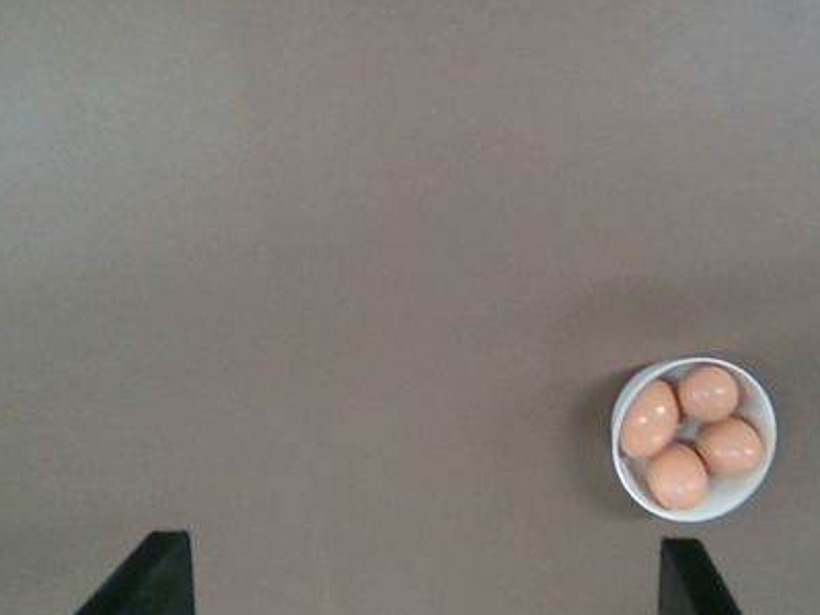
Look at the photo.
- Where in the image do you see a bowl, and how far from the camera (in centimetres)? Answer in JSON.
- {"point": [623, 476], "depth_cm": 57.2}
